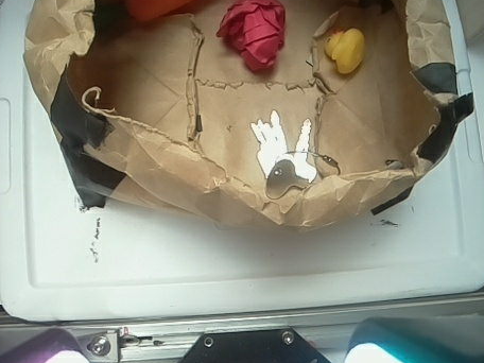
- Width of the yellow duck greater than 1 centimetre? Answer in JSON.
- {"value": true}
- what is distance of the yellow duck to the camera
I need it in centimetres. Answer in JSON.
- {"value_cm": 26.7}
